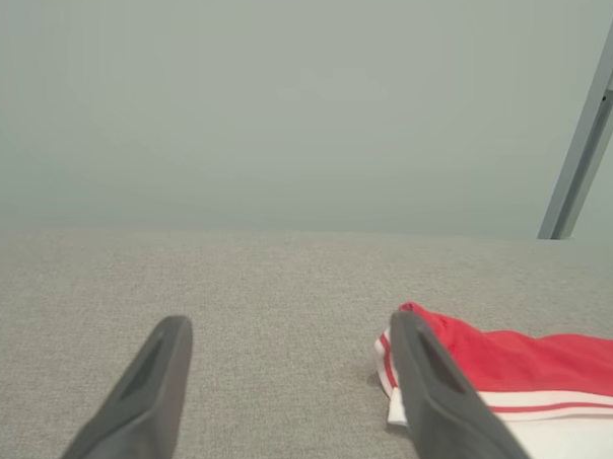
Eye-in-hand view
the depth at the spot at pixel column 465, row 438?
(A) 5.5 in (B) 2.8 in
B
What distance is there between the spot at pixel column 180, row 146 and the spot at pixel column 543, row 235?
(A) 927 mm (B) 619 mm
B
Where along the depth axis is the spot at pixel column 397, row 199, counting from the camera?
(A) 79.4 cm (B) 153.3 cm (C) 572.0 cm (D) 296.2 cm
A
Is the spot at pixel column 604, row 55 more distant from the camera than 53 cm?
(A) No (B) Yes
B
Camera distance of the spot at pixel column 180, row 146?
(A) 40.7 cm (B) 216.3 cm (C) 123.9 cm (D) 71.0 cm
D
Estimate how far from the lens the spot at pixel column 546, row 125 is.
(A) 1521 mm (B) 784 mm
B
